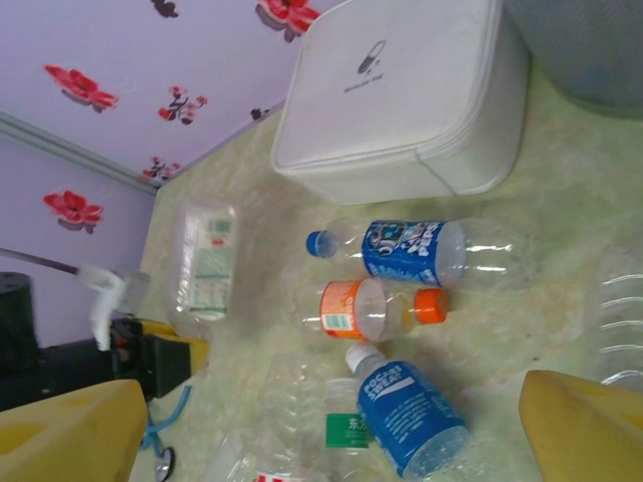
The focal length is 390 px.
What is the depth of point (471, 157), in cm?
32.5
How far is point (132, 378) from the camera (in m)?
0.362
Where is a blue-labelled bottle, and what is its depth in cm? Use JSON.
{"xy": [414, 424], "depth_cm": 28.0}
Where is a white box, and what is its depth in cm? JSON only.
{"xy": [405, 107], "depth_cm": 34.3}
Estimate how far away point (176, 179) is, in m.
0.875
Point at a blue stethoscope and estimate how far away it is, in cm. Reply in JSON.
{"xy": [164, 456], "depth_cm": 56.1}
